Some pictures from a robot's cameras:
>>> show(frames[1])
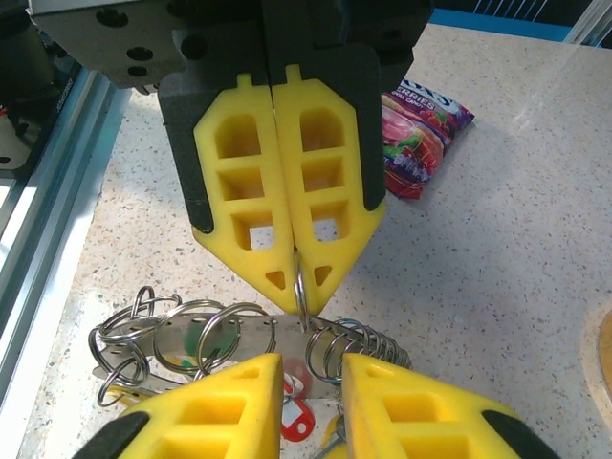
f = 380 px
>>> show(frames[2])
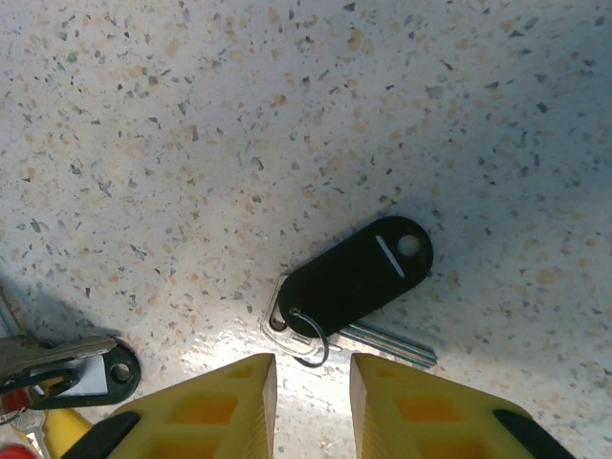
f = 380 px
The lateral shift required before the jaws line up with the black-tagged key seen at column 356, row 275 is 0.5 inches to the right.
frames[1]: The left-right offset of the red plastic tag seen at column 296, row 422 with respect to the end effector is 0.3 inches to the left.
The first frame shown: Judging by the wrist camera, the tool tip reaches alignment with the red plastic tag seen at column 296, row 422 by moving down.
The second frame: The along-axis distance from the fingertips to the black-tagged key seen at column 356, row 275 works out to 0.9 inches.
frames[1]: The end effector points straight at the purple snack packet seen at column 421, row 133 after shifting 4.2 inches to the right and 0.0 inches up.
